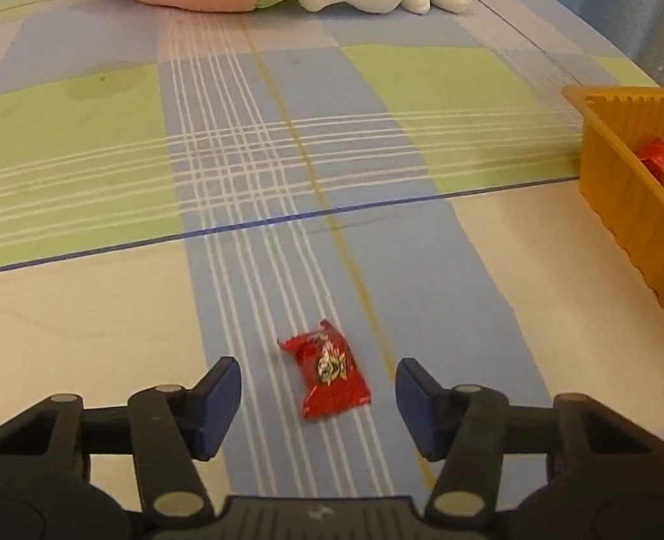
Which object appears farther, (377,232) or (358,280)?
(377,232)

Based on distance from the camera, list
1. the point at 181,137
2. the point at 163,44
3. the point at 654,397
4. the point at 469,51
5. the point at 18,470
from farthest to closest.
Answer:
1. the point at 469,51
2. the point at 163,44
3. the point at 181,137
4. the point at 654,397
5. the point at 18,470

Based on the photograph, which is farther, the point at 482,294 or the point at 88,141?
the point at 88,141

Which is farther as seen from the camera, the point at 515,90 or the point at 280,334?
the point at 515,90

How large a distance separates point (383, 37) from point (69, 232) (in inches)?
12.10

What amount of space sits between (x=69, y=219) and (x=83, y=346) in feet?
0.26

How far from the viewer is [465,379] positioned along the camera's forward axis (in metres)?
0.21

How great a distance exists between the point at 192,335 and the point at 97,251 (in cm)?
7.1

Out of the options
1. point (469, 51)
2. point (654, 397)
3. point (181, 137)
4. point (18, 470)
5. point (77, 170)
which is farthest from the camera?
point (469, 51)

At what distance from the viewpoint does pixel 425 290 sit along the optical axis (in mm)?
233

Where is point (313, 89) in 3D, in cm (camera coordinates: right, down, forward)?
(-1.3, -12.8, 32.4)

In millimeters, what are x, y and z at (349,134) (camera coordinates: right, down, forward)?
(11, -86, 298)

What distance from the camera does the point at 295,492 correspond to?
170mm

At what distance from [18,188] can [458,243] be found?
0.26 m

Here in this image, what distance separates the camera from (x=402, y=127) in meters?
0.31

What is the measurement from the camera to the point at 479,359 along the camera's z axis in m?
0.21

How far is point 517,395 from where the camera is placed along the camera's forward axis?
20.4 centimetres

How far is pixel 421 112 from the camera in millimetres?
322

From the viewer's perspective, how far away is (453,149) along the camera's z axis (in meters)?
0.30

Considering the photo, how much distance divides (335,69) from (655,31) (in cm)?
110.4

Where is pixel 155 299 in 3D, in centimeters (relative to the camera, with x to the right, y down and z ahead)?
(-8.2, 1.4, 21.2)

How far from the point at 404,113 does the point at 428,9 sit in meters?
0.22

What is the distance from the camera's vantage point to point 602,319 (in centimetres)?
23.4
